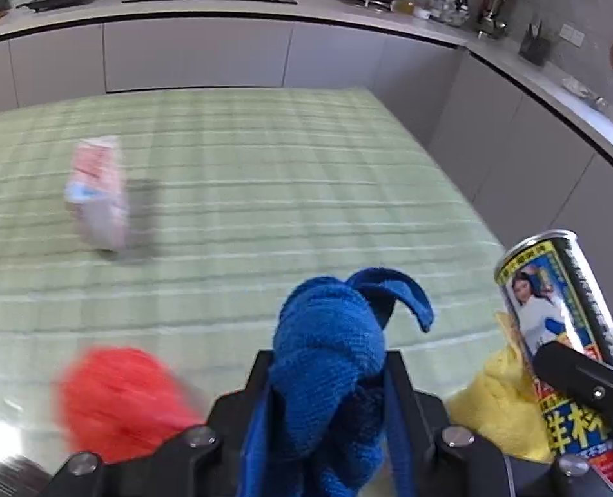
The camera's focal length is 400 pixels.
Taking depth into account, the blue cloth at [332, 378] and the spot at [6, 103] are 184 centimeters apart.
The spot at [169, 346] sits 24 centimeters from the camera.
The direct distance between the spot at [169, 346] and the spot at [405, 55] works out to 174 centimeters.
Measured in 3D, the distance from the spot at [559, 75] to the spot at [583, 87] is 21 centimeters.
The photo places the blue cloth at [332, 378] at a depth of 10 centimeters.
